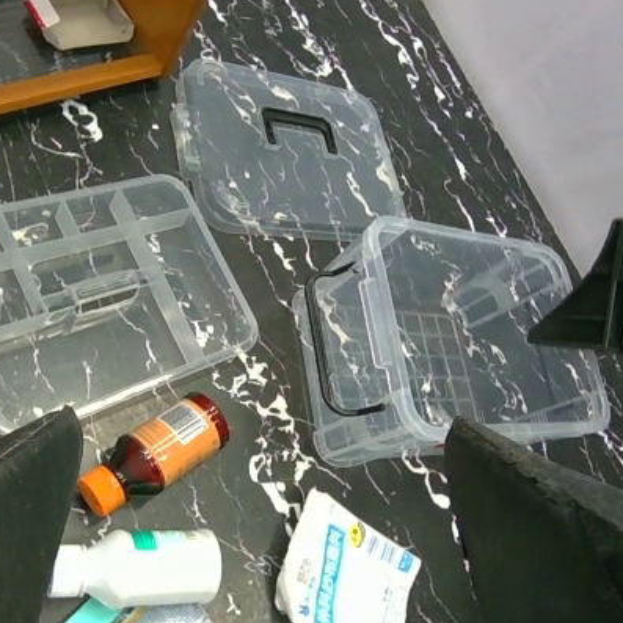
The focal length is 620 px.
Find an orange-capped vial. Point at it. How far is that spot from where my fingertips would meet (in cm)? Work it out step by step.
Where the fingertips would meet: pixel (259, 429), depth: about 14.9 cm
Orange-capped vial: pixel (149, 457), depth: about 38.2 cm
Forward = object depth - fingertip depth = 38.2 - 14.9 = 23.3 cm
Right of the fingertips: about -7.1 cm
Down from the fingertips: about 4.7 cm
Distance = sqrt(forward^2 + right^2 + down^2) = sqrt(23.3^2 + (-7.1)^2 + 4.7^2) = 24.8 cm
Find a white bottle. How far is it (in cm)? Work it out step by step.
Location: (143, 567)
Edge pixels: (134, 532), (134, 606)
Size in the image = 606 - 532 = 74 px
Physical size: about 4.2 cm
Distance = focal length * physical size / size in the image = 620 * 4.2 / 74 = 35.2 cm
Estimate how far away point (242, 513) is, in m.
0.445
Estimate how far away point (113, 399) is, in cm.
42.6
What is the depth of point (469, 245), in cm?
52.0
